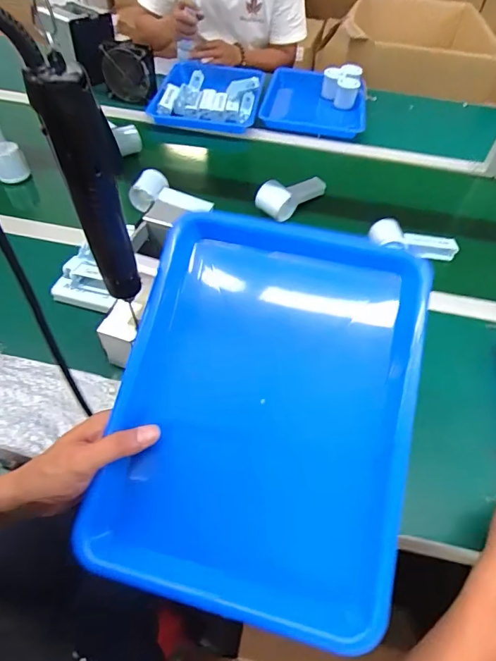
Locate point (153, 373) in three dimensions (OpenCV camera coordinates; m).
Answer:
(-0.091, 0.041, 0.399)

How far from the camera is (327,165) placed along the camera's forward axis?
1.007 metres

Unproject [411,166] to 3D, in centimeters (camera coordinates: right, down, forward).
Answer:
(38.4, -38.5, 97.3)

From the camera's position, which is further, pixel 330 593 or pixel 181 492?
pixel 181 492

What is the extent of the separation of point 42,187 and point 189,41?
24.13 inches

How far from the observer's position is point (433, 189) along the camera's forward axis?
1003mm

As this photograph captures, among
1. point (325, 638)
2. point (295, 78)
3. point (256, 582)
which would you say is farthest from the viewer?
point (295, 78)

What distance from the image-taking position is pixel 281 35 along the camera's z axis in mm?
1313

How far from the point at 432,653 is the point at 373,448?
0.565 feet

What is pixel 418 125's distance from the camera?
1190 millimetres

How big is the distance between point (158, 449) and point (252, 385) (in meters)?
0.107

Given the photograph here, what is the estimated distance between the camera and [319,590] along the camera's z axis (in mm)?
332

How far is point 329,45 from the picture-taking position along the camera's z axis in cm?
140.8

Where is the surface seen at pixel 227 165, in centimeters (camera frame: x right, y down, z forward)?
(-5.2, -41.3, 104.0)

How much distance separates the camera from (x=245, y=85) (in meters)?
1.042

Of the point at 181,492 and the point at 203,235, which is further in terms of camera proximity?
the point at 203,235

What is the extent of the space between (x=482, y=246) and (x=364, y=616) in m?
0.720

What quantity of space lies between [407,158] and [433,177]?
0.079m

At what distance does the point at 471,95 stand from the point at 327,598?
146.4 cm

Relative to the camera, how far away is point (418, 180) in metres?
0.996

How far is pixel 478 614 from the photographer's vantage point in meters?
0.353

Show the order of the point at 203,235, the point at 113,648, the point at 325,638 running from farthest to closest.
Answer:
the point at 113,648, the point at 203,235, the point at 325,638

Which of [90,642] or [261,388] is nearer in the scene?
[261,388]
